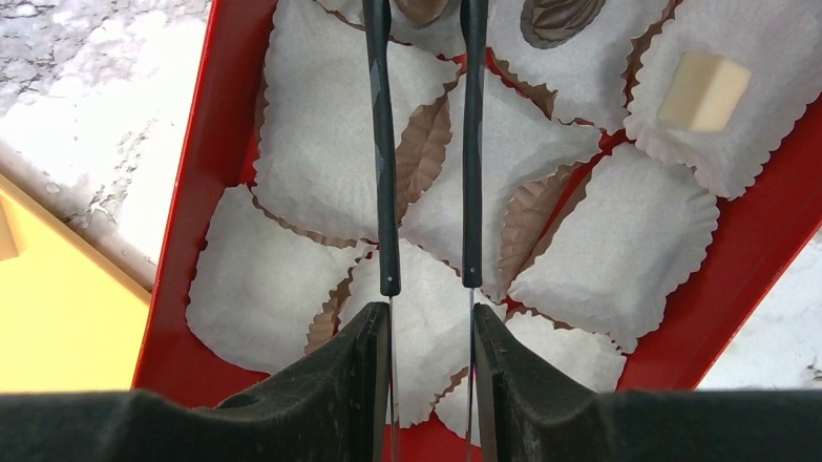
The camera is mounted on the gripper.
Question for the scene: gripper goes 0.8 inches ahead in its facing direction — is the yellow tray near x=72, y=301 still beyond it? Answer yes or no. yes
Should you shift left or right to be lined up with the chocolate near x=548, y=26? From what I can see, right.
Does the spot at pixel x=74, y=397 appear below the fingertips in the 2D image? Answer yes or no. Yes.
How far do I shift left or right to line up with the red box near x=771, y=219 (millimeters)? 125 millimeters to the right or so.
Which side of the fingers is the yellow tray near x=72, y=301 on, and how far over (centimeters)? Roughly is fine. Best guess: 18 centimeters to the left.
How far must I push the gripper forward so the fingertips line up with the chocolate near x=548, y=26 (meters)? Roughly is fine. The chocolate near x=548, y=26: 0.09 meters.
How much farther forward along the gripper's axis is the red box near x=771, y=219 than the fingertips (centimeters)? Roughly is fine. About 4 centimeters along the axis.
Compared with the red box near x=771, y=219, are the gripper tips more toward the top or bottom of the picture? The gripper tips are closer to the bottom edge than the red box near x=771, y=219.
